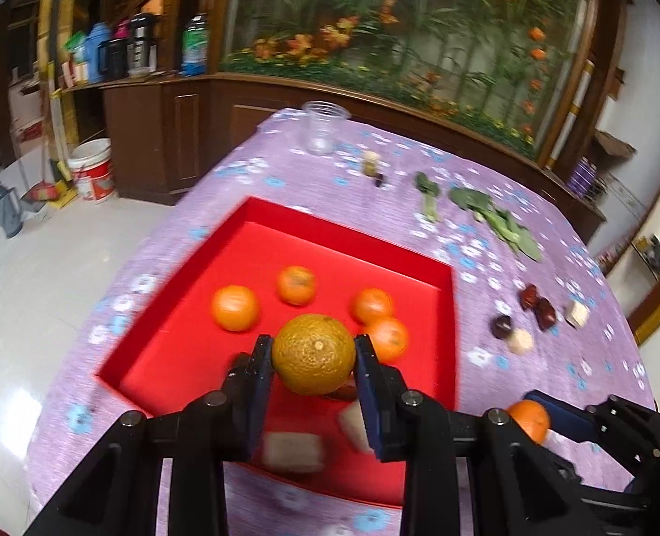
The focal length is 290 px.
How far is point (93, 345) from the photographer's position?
0.524ft

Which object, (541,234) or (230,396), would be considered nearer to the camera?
(230,396)

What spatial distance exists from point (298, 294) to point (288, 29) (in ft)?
4.483

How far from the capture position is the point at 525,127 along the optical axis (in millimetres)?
1175

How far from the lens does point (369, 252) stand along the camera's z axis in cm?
30.2

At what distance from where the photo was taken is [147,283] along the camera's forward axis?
0.208 m

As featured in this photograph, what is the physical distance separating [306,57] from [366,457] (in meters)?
1.434

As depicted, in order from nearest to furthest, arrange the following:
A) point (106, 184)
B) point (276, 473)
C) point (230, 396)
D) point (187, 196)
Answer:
point (230, 396) < point (276, 473) < point (187, 196) < point (106, 184)

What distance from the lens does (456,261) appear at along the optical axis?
35.4 centimetres

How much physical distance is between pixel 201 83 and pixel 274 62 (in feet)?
1.205

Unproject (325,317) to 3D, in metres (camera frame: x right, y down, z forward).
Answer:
(-0.002, 0.020, 0.114)

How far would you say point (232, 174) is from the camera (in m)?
0.365

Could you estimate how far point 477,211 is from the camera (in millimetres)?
472

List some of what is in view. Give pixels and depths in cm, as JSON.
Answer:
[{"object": "red tray", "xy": [445, 327], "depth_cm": 25.0}]

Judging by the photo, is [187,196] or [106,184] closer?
[187,196]

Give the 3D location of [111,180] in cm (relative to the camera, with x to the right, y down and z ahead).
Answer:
(-133.4, -54.3, 134.3)

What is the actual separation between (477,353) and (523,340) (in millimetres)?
66

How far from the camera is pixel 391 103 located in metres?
1.163
